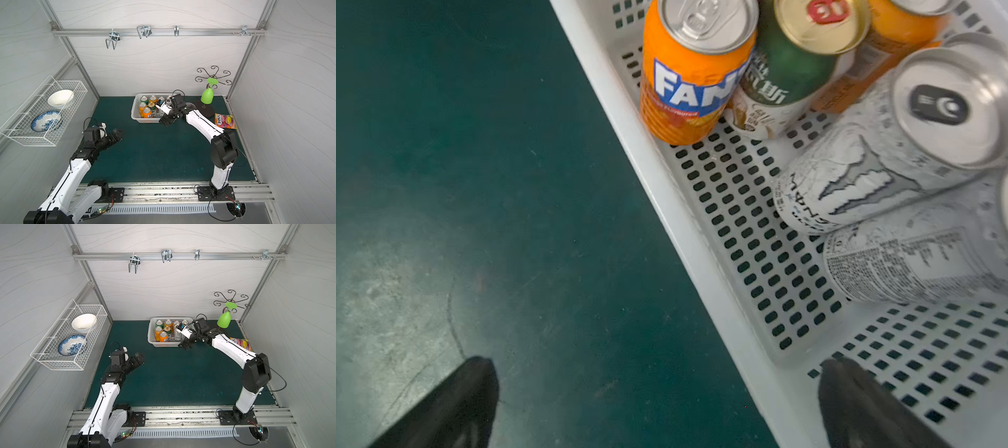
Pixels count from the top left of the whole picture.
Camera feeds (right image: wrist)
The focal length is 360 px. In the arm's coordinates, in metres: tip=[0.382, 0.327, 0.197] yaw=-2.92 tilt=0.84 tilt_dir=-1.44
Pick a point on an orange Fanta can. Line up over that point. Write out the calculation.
Orange Fanta can: pixel (692, 76)
Going straight down, the gripper lands at: (627, 348)
Offset right in the picture ≈ 0.029 m
Offset up in the picture ≈ 0.137 m
Picture right, in the arm's axes = (cos(yaw), sin(yaw)) = (cos(-2.92), sin(-2.92)) = (-0.976, -0.220)
Picture up, in the arm's axes = (-sin(yaw), cos(yaw)) = (0.220, -0.976)
Move = offset right × picture right + offset up × picture up = 0.029 × (-0.976, -0.220) + 0.137 × (0.220, -0.976) = (0.002, -0.140) m
Target = tip + move = (0.382, 0.327) + (0.002, -0.140) = (0.384, 0.187) m
Length of the move = √(0.002² + (-0.140)²) = 0.140 m
Lined up to begin with (within 0.02 m)? 0.140 ≥ 0.02, so no
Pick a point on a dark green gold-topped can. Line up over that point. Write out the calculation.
Dark green gold-topped can: pixel (820, 10)
Going straight down, the gripper lands at: (627, 348)
Offset right in the picture ≈ 0.104 m
Offset up in the picture ≈ 0.178 m
Picture right, in the arm's axes = (cos(yaw), sin(yaw)) = (cos(-2.92), sin(-2.92)) = (-0.976, -0.220)
Picture up, in the arm's axes = (-sin(yaw), cos(yaw)) = (0.220, -0.976)
Move = offset right × picture right + offset up × picture up = 0.104 × (-0.976, -0.220) + 0.178 × (0.220, -0.976) = (-0.062, -0.197) m
Target = tip + move = (0.382, 0.327) + (-0.062, -0.197) = (0.320, 0.130) m
Length of the move = √((-0.062)² + (-0.197)²) = 0.207 m
Lined up to begin with (within 0.02 m)? 0.207 ≥ 0.02, so no
